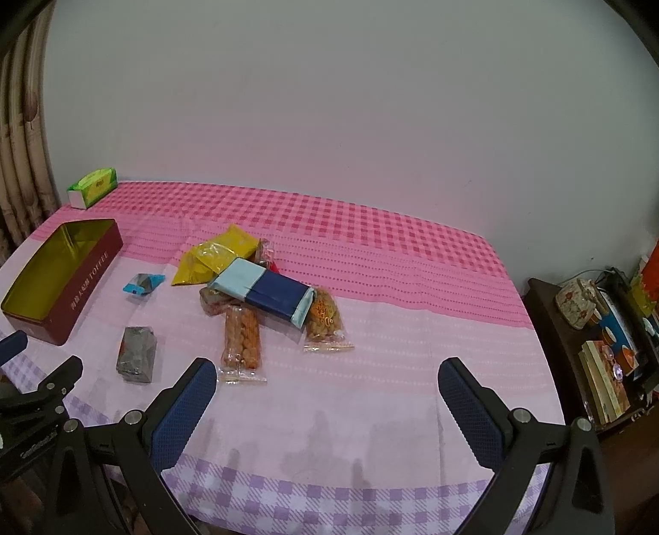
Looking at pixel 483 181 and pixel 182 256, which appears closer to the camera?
pixel 182 256

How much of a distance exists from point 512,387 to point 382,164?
47.5 centimetres

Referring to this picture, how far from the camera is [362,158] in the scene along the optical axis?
1.693 feet

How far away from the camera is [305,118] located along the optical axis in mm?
474

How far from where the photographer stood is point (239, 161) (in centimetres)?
54.0

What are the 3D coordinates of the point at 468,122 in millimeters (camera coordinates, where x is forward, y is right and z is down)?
(429, 286, -305)

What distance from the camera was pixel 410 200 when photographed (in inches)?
22.13

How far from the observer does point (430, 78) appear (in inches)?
15.33

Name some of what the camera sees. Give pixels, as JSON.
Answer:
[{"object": "dark side shelf", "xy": [568, 349]}]

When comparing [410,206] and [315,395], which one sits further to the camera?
[410,206]

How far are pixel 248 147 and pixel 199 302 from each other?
0.375 metres

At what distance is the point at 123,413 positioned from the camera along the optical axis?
0.579 feet

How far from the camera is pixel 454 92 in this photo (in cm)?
39.7

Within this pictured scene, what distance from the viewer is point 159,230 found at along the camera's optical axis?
41.1cm

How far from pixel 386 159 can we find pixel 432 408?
18.30 inches

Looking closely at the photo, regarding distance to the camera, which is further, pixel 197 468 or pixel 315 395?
pixel 315 395

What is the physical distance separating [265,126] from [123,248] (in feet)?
1.212

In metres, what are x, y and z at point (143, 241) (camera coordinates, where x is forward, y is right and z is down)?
(0.383, -0.330, -0.051)
